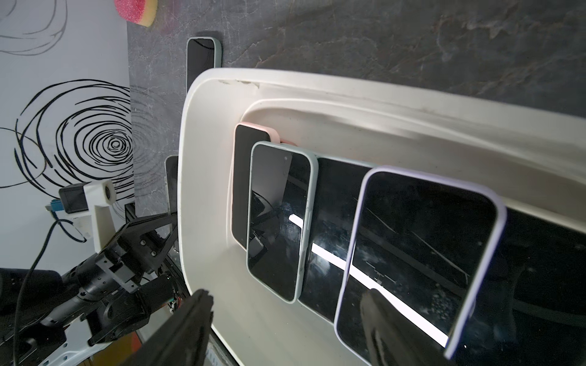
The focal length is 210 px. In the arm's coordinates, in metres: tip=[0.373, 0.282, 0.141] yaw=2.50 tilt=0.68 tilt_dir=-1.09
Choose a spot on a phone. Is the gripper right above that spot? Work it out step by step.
Phone: pixel (283, 166)
Where the gripper would land: (350, 235)
Gap right in the picture ≈ -0.063 m
Gap up in the picture ≈ 0.046 m
Picture right, in the arm's axes = (cos(yaw), sin(yaw)) = (cos(2.50), sin(2.50)) = (-0.801, 0.598)
Picture up, in the arm's axes = (-sin(yaw), cos(yaw)) = (-0.598, -0.801)
Move = gap right × picture right + gap up × picture up = -0.063 × (-0.801, 0.598) + 0.046 × (-0.598, -0.801) = (0.023, -0.075) m
Goal = tip + move = (0.373, 0.282) + (0.023, -0.075) = (0.396, 0.207) m
Distance to move = √(0.023² + (-0.075)²) = 0.078 m
Lined up (within 0.02 m)? 0.078 ≥ 0.02, so no
